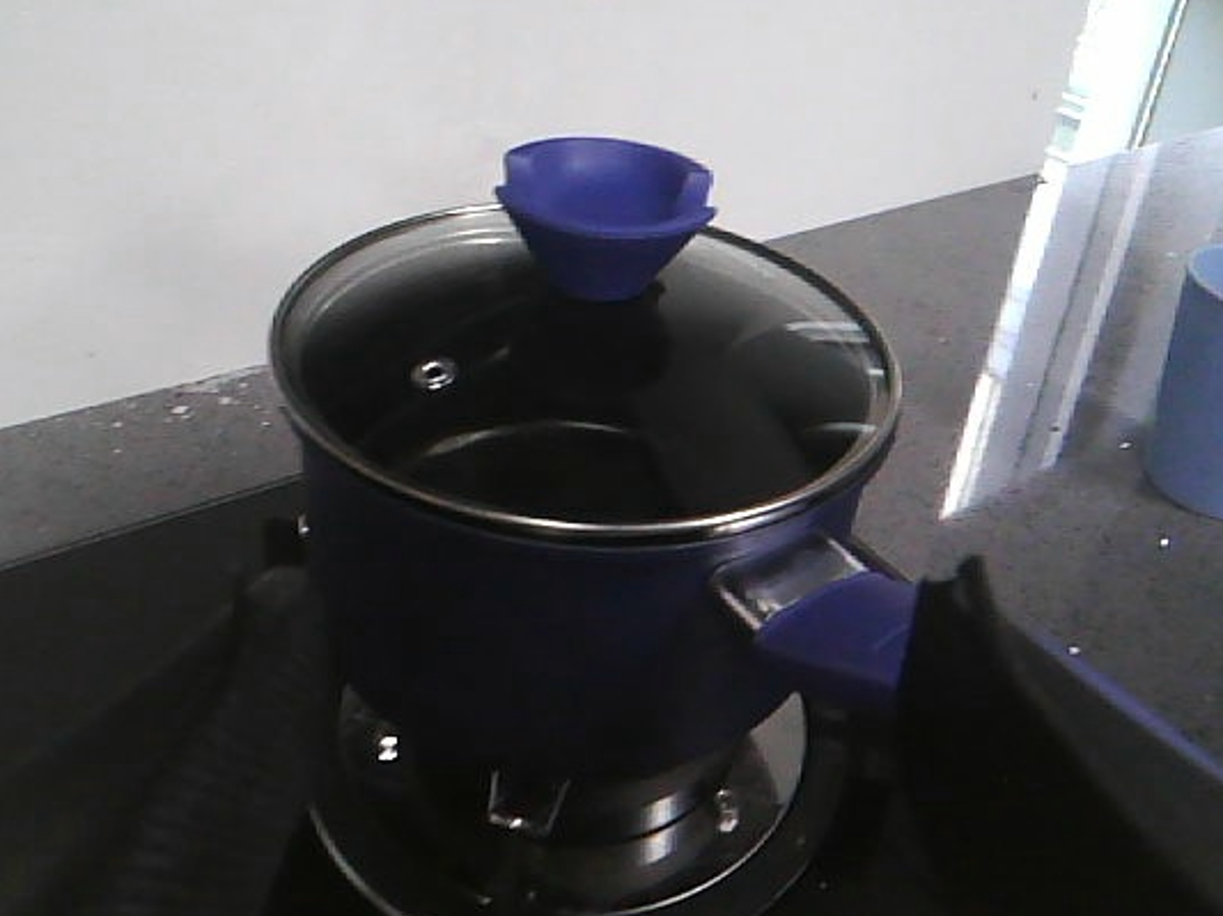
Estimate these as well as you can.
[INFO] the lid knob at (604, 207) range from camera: 11.7 in
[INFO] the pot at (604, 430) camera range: 10.2 in
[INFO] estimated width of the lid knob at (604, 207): 1.9 in
